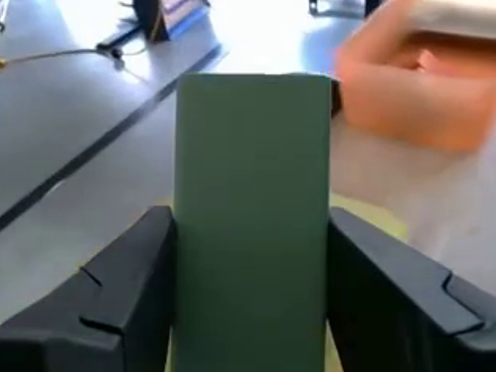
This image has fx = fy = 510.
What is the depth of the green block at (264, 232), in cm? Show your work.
Physical span ≈ 2.7 cm
Edge pixels: (178, 230), (326, 234)
Span in the image = √((326 - 178)² + (234 - 230)²) = 148 px
Distance = focal length × physical span / span in the image = 510 × 2.7 / 148 = 9.3 cm
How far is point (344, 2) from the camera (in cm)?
279.7
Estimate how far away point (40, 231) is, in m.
1.71
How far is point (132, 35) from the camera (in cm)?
289.5
